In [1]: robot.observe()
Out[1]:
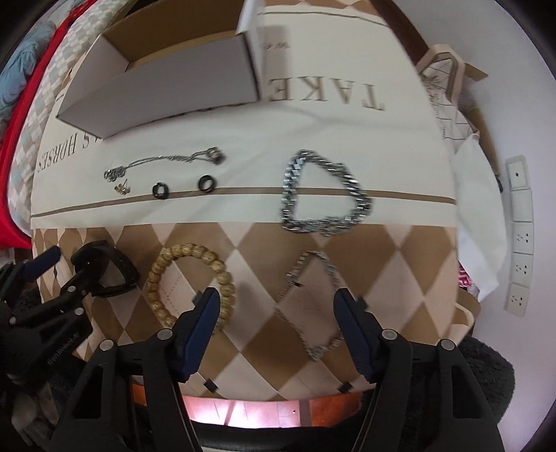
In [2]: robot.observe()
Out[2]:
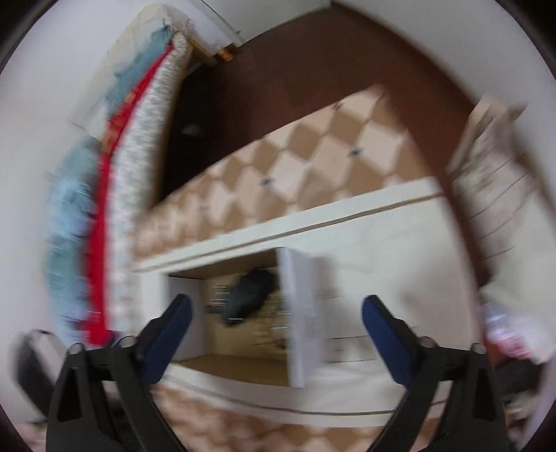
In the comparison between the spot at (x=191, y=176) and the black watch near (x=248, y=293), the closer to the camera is the black watch near (x=248, y=293).
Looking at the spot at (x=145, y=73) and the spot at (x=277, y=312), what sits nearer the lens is the spot at (x=277, y=312).
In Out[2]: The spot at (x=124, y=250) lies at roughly 479 mm from the camera.
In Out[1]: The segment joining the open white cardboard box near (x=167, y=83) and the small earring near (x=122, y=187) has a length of 101 mm.
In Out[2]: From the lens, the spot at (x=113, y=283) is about 449 mm away.
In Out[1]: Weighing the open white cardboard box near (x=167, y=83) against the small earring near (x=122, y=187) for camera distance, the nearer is the open white cardboard box.
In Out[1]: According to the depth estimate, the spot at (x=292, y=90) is 144 mm from the camera.
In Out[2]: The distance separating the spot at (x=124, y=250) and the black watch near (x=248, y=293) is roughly 473 mm.
